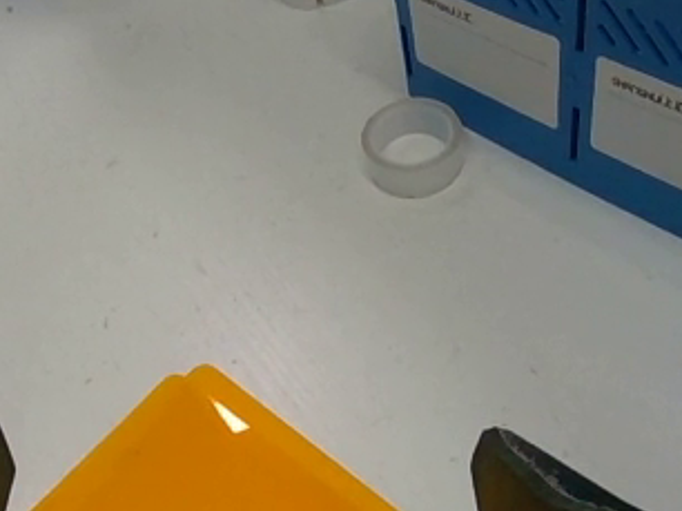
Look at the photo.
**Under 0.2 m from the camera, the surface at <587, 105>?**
No

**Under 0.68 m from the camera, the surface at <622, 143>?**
Yes

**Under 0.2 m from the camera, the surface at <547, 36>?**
No

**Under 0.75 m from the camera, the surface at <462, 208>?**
Yes

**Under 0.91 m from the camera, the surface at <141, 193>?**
Yes

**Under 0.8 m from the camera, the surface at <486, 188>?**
Yes

